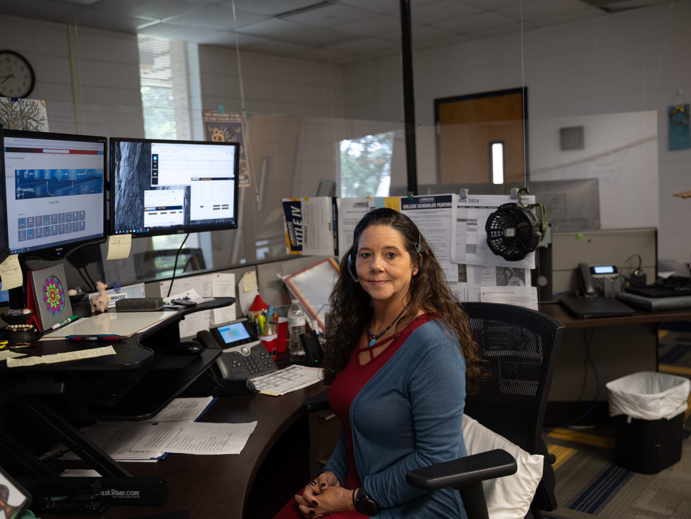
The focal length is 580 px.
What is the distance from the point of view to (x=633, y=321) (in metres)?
2.53

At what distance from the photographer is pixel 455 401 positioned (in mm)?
1263

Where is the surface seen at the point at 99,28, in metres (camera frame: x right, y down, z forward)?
(-1.64, -1.54, 3.84)

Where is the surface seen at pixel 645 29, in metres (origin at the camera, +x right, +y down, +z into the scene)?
(2.45, -1.87, 4.71)

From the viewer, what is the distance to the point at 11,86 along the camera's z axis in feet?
12.6

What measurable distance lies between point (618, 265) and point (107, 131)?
2.46 meters

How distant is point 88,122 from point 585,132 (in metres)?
3.37

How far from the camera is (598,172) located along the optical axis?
12.6ft

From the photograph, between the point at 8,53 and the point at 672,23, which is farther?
the point at 672,23

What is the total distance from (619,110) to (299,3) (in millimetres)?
2816

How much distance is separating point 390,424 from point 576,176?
336 centimetres

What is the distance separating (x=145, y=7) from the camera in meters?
3.89

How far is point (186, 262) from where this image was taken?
7.51ft

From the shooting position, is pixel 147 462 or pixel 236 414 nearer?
pixel 147 462

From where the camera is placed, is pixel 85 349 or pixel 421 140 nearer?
pixel 85 349

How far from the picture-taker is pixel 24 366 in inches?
44.1

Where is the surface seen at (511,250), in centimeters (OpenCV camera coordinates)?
(56, -3, 195)

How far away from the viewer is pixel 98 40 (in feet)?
12.5

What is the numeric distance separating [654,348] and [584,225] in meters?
0.77

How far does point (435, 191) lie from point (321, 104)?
2.64 m

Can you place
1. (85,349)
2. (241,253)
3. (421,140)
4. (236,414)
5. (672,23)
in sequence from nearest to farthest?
(85,349), (236,414), (241,253), (421,140), (672,23)

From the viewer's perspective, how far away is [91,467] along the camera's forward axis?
1.21 metres

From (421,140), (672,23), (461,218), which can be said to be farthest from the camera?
(672,23)
